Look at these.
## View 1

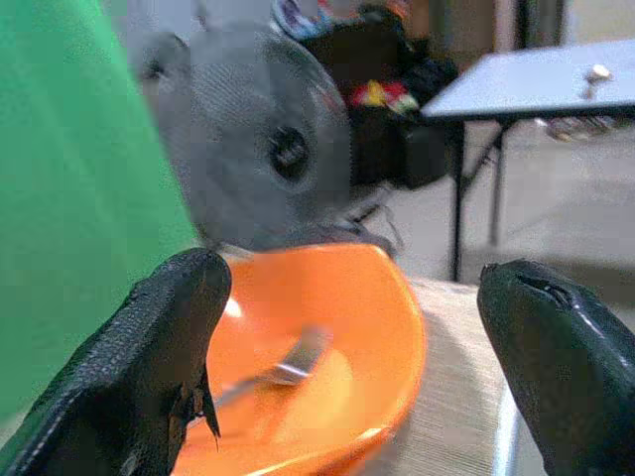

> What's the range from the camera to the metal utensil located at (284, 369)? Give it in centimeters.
28.0 cm
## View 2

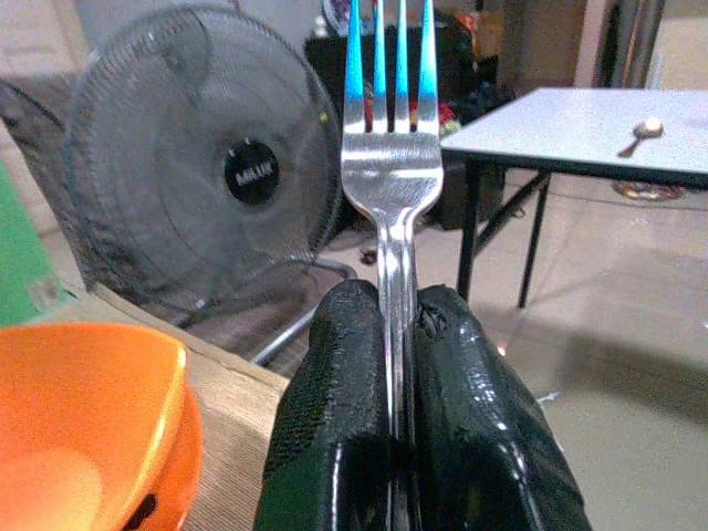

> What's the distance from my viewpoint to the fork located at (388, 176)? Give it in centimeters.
11.7 cm
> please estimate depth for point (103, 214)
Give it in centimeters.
55.9 cm
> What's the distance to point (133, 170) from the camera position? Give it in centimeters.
56.0 cm
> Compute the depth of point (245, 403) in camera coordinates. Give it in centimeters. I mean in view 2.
28.0 cm
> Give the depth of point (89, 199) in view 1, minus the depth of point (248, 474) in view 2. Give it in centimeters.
11.6 cm
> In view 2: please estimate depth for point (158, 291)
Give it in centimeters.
63.0 cm
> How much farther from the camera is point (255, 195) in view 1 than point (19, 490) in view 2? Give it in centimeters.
45.0 cm
